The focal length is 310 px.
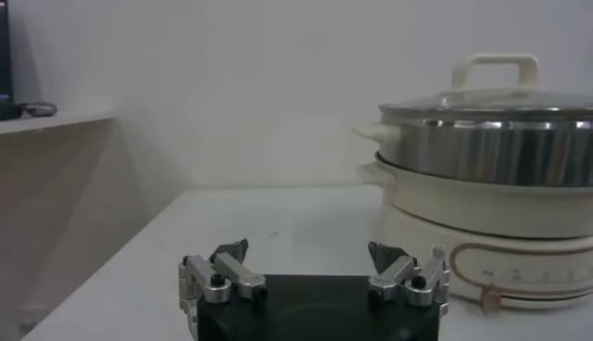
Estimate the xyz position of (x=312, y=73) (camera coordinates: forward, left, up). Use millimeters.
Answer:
(729, -38, 243)

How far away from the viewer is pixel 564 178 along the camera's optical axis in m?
0.275

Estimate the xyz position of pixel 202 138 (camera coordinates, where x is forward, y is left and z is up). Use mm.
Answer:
(775, 239, 94)

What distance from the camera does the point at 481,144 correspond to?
11.76 inches

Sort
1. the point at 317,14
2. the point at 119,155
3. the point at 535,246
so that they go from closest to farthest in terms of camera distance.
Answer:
the point at 535,246 → the point at 317,14 → the point at 119,155

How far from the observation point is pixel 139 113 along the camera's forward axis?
29.79 inches

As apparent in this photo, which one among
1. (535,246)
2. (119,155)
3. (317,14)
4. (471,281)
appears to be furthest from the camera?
(119,155)

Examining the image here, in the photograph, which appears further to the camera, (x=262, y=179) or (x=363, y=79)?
(x=262, y=179)

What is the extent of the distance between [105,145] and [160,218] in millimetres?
296

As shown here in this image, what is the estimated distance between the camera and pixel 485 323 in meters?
0.324

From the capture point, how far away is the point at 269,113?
2.489 ft

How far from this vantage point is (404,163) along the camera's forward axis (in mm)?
371

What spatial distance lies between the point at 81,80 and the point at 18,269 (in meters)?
0.568

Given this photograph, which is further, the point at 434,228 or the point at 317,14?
the point at 317,14

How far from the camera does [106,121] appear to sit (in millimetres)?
763

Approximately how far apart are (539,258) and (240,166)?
25.08 inches

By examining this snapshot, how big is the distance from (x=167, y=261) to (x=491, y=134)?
466 millimetres

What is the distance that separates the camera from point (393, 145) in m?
0.385

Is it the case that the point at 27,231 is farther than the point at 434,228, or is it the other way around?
the point at 27,231

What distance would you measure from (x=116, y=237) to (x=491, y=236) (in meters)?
0.891

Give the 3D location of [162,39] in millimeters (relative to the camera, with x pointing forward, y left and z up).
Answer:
(705, 311, 316)

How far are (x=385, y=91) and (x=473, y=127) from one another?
471mm

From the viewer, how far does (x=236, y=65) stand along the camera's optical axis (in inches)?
28.48
